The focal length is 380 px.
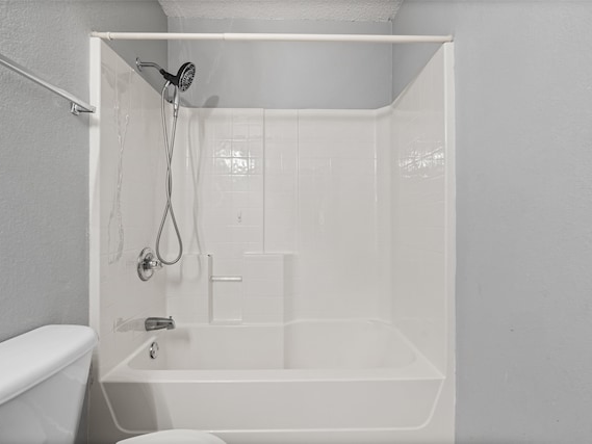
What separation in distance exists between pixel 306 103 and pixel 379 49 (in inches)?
22.7

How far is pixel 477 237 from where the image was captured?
123 cm

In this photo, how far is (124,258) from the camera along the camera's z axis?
1.63 meters

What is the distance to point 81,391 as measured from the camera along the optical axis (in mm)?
1061

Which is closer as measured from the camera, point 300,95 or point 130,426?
point 130,426

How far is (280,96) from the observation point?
2326mm

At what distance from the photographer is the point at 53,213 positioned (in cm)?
120

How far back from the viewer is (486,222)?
3.86 feet

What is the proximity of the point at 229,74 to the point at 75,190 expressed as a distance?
1.32 m

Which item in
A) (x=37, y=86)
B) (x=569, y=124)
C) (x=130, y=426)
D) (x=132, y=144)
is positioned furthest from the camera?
(x=132, y=144)

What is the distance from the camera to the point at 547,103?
0.89 meters

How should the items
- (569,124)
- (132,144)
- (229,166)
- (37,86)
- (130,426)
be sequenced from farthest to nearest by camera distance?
(229,166) → (132,144) → (130,426) → (37,86) → (569,124)

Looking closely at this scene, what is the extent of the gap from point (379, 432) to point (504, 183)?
38.4 inches

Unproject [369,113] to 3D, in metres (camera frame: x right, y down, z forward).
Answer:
(0.46, -0.67, 2.32)

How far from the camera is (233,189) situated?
229 centimetres

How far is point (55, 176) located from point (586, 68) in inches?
57.1

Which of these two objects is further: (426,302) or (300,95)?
(300,95)

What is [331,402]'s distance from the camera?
1.38 meters

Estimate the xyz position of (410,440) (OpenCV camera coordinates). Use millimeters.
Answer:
(423, 807, 1385)

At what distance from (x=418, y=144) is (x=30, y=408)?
1.63m

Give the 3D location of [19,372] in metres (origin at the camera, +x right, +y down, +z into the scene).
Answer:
(-0.59, 0.32, 0.81)

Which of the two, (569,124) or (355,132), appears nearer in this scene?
(569,124)

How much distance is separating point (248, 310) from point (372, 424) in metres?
1.04
